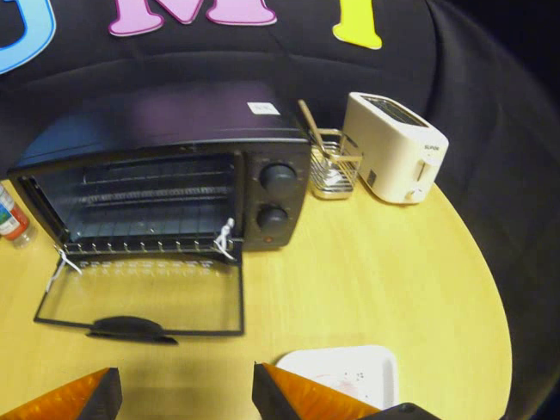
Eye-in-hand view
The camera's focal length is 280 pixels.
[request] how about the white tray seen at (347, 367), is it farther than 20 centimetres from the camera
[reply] Yes.
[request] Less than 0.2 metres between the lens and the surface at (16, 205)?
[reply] No.
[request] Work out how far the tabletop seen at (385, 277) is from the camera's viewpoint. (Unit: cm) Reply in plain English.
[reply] The distance from the camera to the tabletop seen at (385, 277) is 37.1 centimetres.
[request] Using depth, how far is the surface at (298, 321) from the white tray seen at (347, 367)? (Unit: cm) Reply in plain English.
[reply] The distance from the surface at (298, 321) to the white tray seen at (347, 367) is 8.8 centimetres.
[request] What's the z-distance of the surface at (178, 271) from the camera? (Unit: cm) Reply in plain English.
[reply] The surface at (178, 271) is at a depth of 33.3 centimetres.
